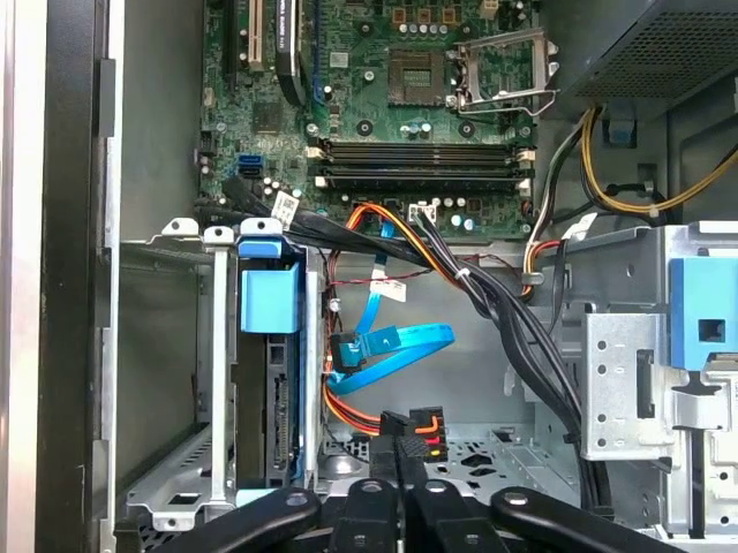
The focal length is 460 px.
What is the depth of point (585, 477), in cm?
20.8
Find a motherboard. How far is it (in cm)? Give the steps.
Pixel: (334, 110)
Endpoints: (202, 118), (533, 121)
Apparent size = √((533 − 202)² + (121 − 118)²) = 331 px
Real size ≈ 24.3 cm
Distance from the camera = focal length × real size / apparent size = 460 × 24.3 / 331 = 33.8 cm
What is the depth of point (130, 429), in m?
0.222
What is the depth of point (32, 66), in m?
0.353
